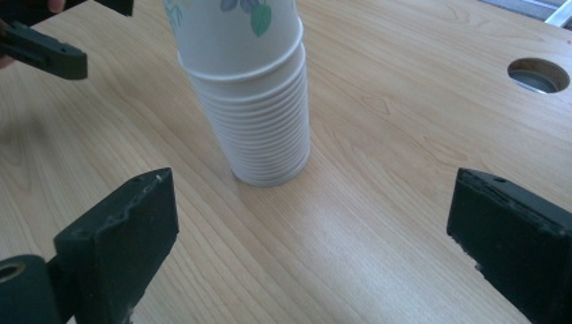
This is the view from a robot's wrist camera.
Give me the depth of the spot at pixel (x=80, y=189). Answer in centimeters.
The spot at pixel (x=80, y=189) sits about 25.9 centimeters away.
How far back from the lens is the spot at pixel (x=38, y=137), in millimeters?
Looks like 302 millimeters.
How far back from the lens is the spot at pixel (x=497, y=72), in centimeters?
The camera is 28.4 centimeters from the spot at pixel (x=497, y=72).
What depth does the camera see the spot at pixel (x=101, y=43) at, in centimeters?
About 38.3 centimeters.
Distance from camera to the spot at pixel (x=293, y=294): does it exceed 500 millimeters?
Nope.
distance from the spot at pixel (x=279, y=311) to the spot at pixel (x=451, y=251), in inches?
I'd say 4.8 inches.
